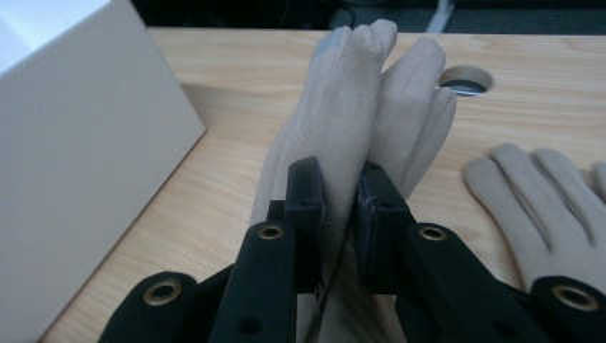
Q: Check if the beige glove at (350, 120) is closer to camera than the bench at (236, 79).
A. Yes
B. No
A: A
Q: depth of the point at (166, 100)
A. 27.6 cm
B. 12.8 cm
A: A
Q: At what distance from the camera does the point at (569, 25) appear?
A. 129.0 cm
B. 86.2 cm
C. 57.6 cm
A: A
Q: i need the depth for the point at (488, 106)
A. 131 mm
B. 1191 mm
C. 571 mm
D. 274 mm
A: D
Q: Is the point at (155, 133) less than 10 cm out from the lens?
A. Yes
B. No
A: B
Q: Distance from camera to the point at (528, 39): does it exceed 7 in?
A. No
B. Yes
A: B
